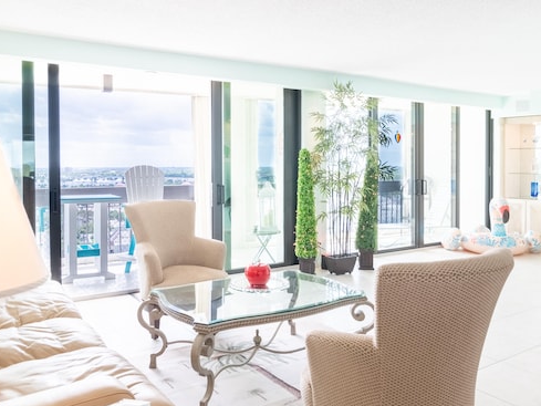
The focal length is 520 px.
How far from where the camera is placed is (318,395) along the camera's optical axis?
87.1 inches

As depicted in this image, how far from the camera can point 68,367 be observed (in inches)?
87.1

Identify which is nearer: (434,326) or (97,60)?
(434,326)

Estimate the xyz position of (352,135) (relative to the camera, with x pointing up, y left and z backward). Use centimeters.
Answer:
(80, -97, -617)

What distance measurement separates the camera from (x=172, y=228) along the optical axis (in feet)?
14.8

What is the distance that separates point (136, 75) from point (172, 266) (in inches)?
112

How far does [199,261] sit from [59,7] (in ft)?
7.31

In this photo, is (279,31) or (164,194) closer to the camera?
(279,31)

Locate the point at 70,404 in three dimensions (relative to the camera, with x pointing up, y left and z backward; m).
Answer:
(-0.63, 0.63, -1.68)

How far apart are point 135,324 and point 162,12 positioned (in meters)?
2.50

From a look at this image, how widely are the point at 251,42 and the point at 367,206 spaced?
263 centimetres

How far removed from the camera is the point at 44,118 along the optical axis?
510cm

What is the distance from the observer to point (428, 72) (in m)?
6.21

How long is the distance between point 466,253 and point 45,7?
643 centimetres

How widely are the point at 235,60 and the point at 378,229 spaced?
137 inches

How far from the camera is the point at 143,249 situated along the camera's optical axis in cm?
410

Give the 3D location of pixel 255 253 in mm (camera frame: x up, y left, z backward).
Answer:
(-622, 187, -6419)

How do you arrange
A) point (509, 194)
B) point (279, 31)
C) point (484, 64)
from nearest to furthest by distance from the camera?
1. point (279, 31)
2. point (484, 64)
3. point (509, 194)

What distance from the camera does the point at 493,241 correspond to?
7.53 metres

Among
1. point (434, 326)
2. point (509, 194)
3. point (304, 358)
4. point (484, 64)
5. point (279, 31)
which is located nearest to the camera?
point (434, 326)

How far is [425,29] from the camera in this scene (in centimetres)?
425

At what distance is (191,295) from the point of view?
3436 millimetres

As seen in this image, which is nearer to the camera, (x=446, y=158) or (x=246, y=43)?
(x=246, y=43)
